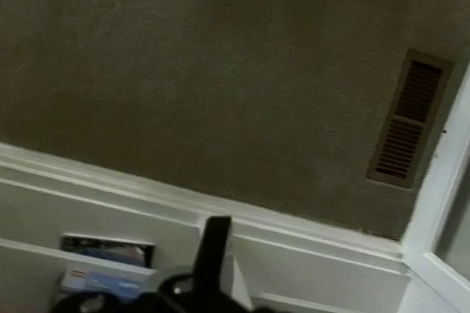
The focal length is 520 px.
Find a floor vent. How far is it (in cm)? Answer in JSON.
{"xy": [402, 150], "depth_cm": 128.6}
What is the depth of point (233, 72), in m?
1.150
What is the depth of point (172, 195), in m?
1.158
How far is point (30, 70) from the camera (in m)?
1.061
